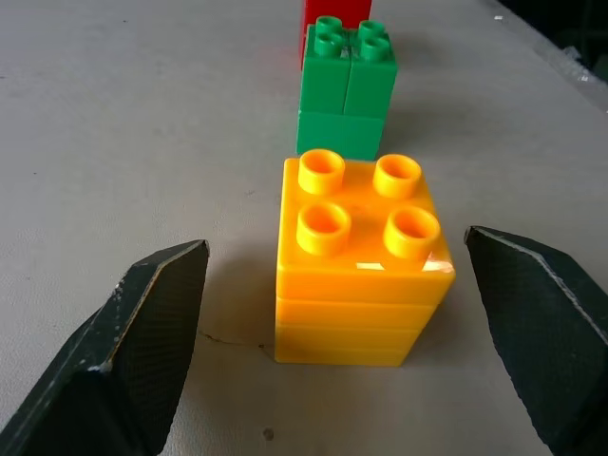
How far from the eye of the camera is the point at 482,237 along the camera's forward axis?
3.54 inches

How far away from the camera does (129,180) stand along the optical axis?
4.96 inches

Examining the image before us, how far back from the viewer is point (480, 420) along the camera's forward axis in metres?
0.080

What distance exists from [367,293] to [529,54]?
0.790 ft

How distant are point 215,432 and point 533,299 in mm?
70

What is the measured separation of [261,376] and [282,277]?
1.25 inches

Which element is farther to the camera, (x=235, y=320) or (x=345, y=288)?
(x=235, y=320)

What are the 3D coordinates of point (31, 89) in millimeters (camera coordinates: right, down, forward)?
(-120, -62, 162)

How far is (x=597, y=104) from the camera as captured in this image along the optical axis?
187 millimetres

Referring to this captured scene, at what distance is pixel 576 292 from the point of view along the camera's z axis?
2.50 inches

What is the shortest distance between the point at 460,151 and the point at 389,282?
104mm

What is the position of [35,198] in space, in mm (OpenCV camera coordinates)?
(-86, -10, 118)

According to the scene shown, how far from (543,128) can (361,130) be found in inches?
3.72

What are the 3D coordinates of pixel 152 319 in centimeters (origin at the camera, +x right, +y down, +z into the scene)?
(-2.7, 1.6, 6.7)

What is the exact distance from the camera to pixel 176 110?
0.158 meters

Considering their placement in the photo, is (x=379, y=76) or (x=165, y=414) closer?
(x=165, y=414)

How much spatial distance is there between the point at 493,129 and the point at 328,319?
13.5cm

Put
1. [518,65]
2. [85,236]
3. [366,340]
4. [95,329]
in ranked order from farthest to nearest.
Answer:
[518,65]
[85,236]
[366,340]
[95,329]

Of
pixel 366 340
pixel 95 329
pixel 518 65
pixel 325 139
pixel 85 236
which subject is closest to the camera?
pixel 95 329

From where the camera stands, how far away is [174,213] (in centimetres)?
11.7

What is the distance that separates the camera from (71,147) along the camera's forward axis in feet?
0.447

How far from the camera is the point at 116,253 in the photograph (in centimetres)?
10.5

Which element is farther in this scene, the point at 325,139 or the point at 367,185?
the point at 325,139
